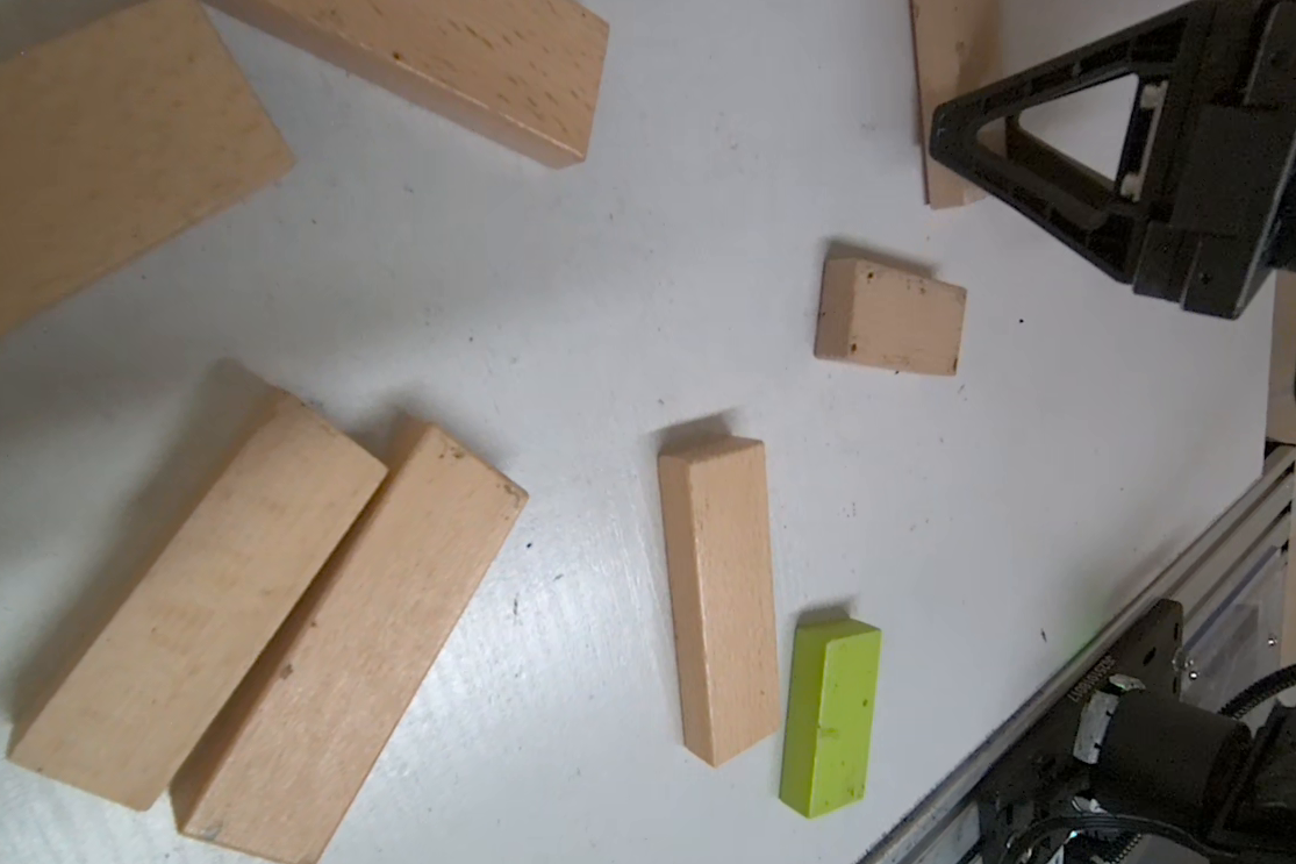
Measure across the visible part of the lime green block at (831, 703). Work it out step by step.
True size ~ 6.3 cm
Opposite edges: (819, 815), (840, 620)
Size in the image = sqrt((840 - 819)**2 + (815 - 620)**2) = 196 px
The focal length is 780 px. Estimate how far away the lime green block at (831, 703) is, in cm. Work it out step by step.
Depth = focal length * true size / size in the image = 780 * 6.3 / 196 = 25.1 cm
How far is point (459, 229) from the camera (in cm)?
17.4
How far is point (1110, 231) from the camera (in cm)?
24.1
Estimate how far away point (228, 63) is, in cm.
13.3
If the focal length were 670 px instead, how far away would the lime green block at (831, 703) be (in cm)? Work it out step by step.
Depth = focal length * true size / size in the image = 670 * 6.3 / 196 = 21.5 cm
